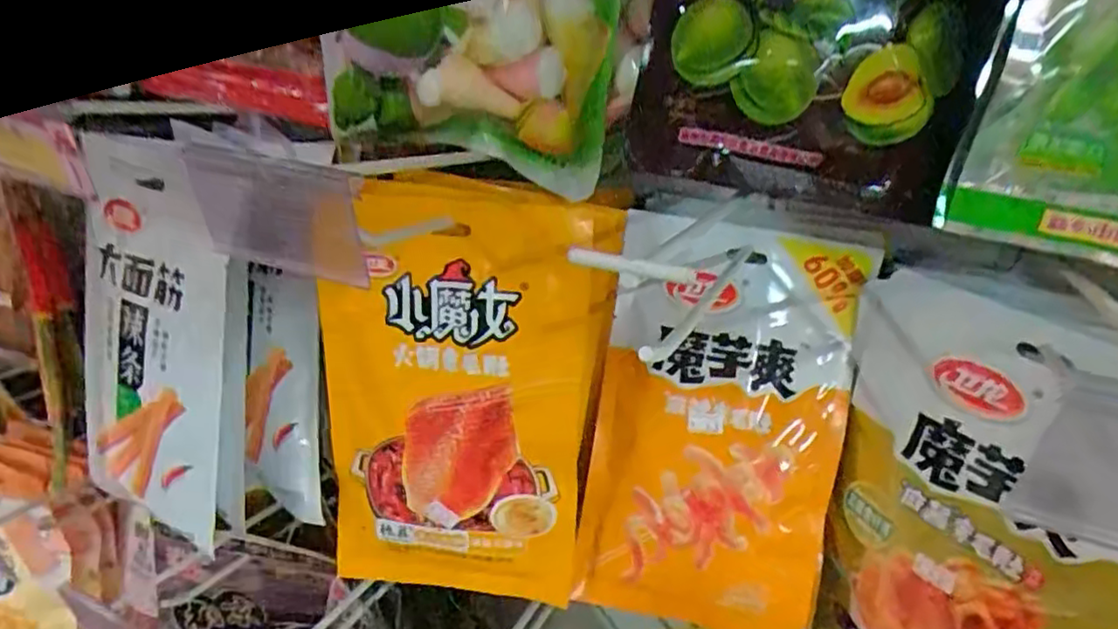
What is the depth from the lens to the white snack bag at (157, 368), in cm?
40.0
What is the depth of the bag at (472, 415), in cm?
41.1
